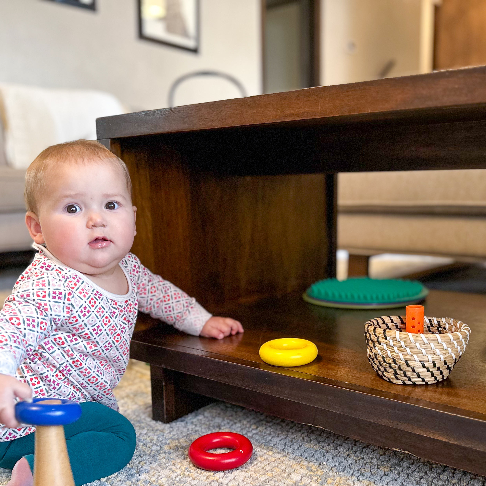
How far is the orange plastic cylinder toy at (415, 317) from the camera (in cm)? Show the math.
Endpoints: (415, 304), (414, 333)
Real size ≈ 3.5 cm
Size in pixels = √((415 - 414)² + (333 - 304)²) = 29 px
Focal length ≈ 550 px
Distance from the camera = focal length · real size / size in pixels = 550 · 3.5 / 29 = 66.4 cm
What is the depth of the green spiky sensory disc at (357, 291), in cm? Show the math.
Endpoints: (304, 293), (427, 293)
Real size ≈ 24.0 cm
Size in pixels = 427 - 304 = 123 px
Distance from the camera = focal length · real size / size in pixels = 550 · 24.0 / 123 = 107.3 cm
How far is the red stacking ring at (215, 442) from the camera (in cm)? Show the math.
Endpoints: (188, 451), (252, 451)
Real size ≈ 8.3 cm
Size in pixels = 252 - 188 = 64 px
Distance from the camera = focal length · real size / size in pixels = 550 · 8.3 / 64 = 71.3 cm
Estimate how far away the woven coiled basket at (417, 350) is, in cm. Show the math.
Endpoints: (365, 337), (468, 339)
Real size ≈ 11.7 cm
Size in pixels = √((468 - 365)² + (339 - 337)²) = 103 px
Distance from the camera = focal length · real size / size in pixels = 550 · 11.7 / 103 = 62.5 cm
